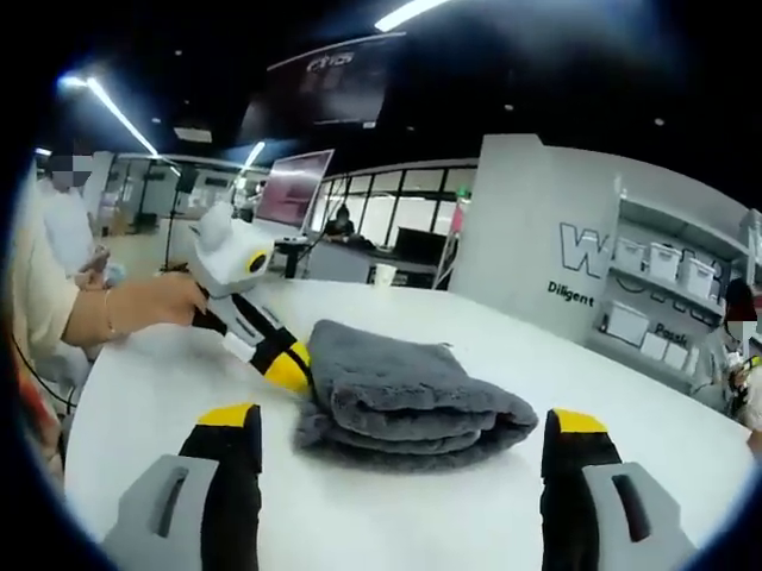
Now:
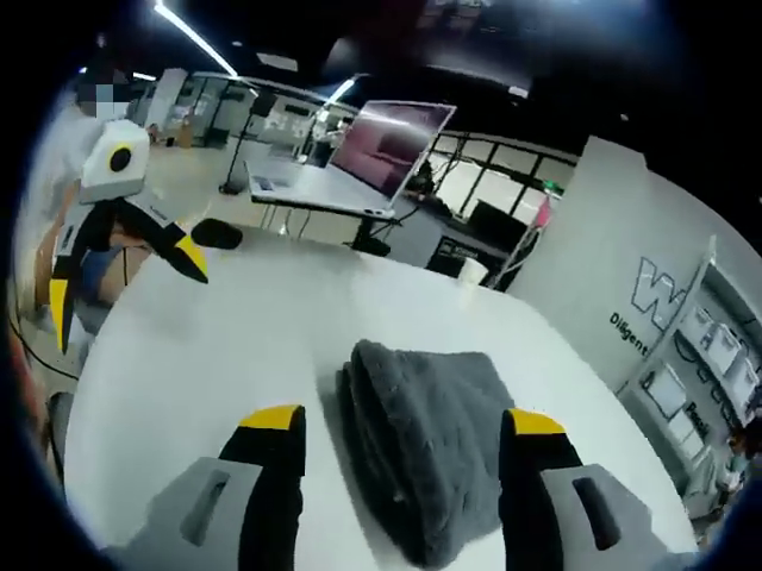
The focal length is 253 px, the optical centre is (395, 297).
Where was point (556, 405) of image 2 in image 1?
[480, 341]
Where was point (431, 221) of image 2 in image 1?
[358, 257]
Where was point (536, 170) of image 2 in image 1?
[444, 184]
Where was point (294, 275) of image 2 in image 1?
hidden
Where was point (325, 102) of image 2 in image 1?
[241, 169]
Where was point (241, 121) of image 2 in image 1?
[169, 201]
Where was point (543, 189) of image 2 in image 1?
[456, 199]
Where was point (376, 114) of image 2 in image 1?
[284, 170]
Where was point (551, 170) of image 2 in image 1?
[458, 179]
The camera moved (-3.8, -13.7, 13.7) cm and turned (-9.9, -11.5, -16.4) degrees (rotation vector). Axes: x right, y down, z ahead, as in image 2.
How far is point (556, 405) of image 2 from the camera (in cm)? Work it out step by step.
Same point in image 1: (480, 341)
Lens distortion: too large to triangulate
Estimated depth ≈ 39.7 cm
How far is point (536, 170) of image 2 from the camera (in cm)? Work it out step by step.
Same point in image 1: (444, 184)
Lens distortion: too large to triangulate
Estimated depth ≈ 303.2 cm
